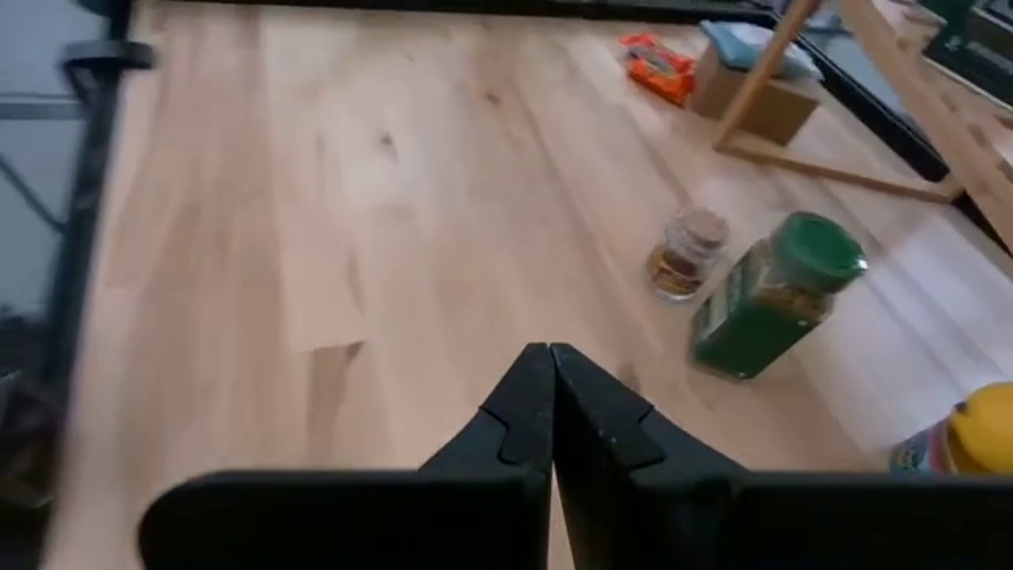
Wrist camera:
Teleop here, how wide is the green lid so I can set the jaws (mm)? 42 mm
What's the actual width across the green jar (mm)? 50 mm
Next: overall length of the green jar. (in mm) 109 mm
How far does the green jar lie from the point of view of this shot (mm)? 268 mm
